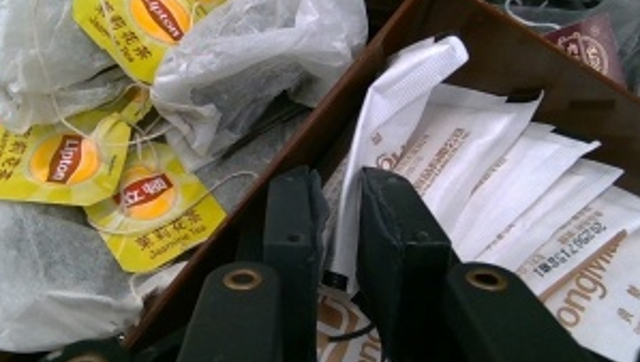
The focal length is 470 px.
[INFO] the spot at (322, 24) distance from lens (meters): 0.10
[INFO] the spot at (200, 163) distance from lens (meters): 0.12
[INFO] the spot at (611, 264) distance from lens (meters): 0.11
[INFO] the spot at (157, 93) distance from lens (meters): 0.09
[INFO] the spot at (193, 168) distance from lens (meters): 0.12
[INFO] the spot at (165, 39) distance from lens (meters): 0.11
